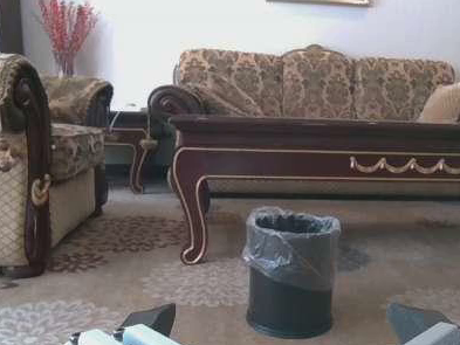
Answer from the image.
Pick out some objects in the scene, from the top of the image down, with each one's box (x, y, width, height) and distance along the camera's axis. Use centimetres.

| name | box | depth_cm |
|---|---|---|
| wooden side table | [105, 111, 52, 83] | 277.6 |
| black trash can | [243, 207, 98, 131] | 107.3 |

